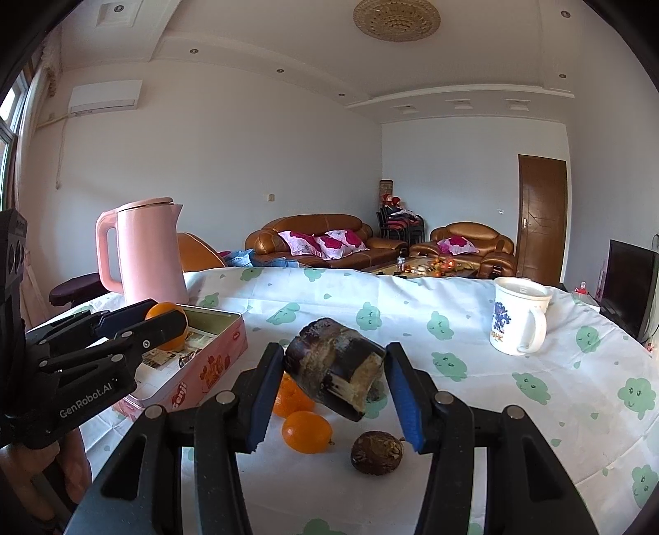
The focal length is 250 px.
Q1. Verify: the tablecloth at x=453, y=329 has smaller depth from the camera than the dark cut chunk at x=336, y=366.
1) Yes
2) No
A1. 2

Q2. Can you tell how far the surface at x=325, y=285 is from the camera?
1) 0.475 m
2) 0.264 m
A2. 1

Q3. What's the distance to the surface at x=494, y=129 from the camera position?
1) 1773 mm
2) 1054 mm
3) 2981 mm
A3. 3

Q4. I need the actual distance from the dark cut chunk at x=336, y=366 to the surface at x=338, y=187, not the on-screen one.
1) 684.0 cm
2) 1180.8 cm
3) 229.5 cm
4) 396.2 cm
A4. 4

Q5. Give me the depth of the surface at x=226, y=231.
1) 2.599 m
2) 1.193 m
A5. 1

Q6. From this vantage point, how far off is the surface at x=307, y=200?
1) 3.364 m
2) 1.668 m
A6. 1

